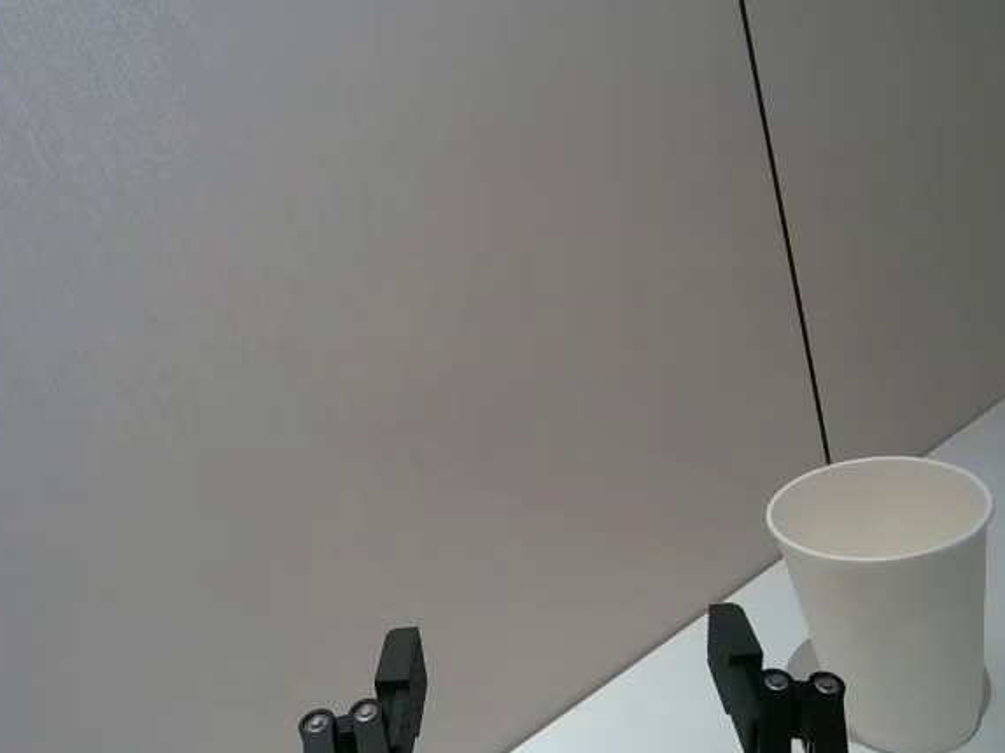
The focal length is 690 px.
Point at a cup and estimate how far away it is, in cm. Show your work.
Location: (879, 534)
Edge pixels: (879, 457), (879, 748)
Span in pixels = 748 - 457 = 291 px
Physical span: about 12.8 cm
Distance = focal length * physical span / span in pixels = 690 * 12.8 / 291 = 30.4 cm
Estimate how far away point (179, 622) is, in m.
0.285
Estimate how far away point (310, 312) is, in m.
0.301
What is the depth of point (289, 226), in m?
0.294
